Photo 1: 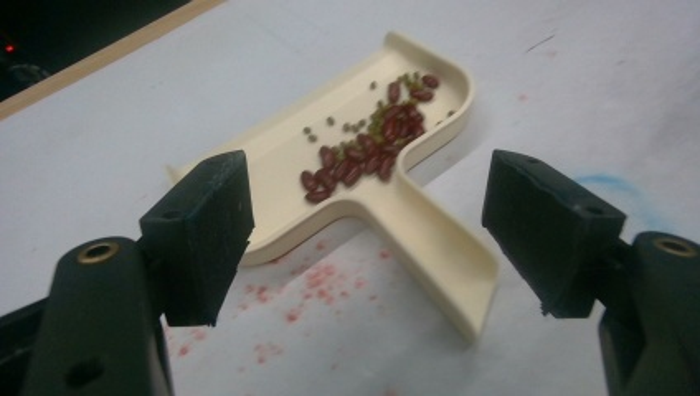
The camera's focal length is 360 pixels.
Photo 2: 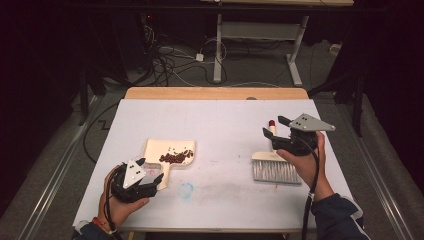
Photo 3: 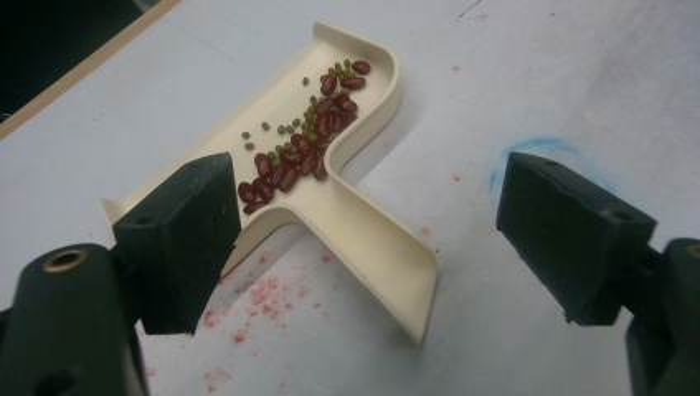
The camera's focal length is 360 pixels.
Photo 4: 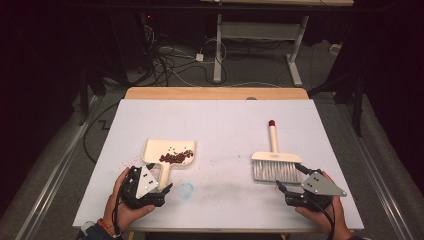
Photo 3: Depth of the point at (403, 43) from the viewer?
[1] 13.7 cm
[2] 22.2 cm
2

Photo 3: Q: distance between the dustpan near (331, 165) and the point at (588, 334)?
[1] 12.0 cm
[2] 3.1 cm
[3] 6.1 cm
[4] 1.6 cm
1

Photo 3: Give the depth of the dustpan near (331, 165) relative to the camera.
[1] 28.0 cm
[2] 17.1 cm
2

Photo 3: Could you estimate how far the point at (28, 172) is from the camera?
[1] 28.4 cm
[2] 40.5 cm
1

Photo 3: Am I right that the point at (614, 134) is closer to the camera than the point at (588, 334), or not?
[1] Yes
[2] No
2

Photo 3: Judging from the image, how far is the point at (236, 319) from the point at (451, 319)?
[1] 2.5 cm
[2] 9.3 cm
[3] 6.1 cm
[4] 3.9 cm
2

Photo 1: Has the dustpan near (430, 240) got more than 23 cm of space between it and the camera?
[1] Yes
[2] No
2

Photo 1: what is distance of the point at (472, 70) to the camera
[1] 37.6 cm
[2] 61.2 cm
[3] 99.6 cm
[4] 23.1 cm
4

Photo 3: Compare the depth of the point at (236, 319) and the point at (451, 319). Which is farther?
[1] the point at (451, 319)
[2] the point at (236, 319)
2

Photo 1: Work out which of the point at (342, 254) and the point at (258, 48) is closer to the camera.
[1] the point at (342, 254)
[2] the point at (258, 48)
1

